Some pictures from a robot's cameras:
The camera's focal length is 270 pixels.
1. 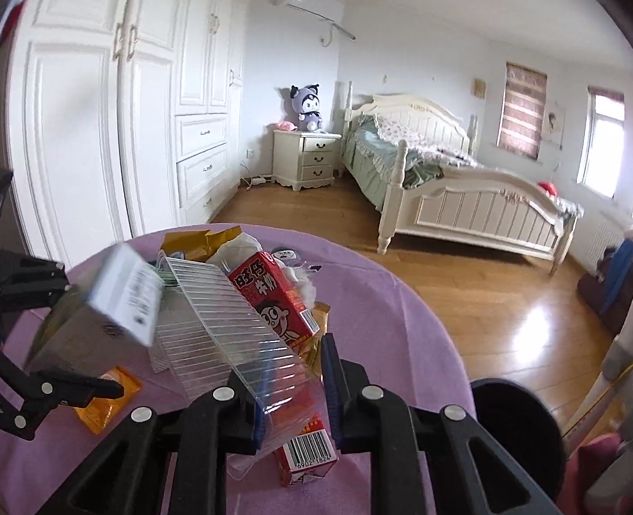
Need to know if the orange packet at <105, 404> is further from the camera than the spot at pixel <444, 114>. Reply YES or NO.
NO

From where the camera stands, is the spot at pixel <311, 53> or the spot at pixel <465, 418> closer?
Going with the spot at pixel <465, 418>.

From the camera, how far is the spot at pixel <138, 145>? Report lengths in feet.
Somewhere near 2.6 ft.

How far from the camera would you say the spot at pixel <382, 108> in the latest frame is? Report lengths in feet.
The camera is 10.0 ft from the spot at pixel <382, 108> in the latest frame.

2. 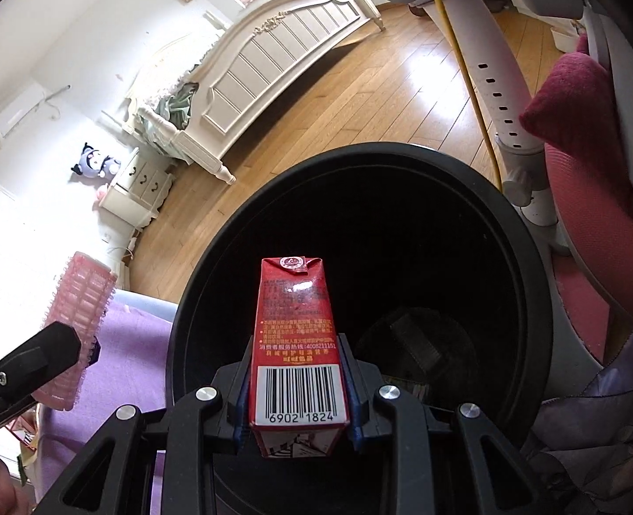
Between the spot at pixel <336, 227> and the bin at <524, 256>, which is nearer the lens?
The bin at <524, 256> is closer.

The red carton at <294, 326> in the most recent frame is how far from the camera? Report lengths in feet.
Its depth is about 0.3 ft.

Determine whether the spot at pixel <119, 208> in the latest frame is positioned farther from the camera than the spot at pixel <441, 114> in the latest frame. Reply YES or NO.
YES

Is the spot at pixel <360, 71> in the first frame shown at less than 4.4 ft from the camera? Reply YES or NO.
NO

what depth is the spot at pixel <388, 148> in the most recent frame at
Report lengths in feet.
It's about 0.6 ft away.

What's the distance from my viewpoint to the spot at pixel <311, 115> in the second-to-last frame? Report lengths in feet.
Its depth is about 8.8 ft.

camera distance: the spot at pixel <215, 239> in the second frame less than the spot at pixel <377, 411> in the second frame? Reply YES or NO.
NO

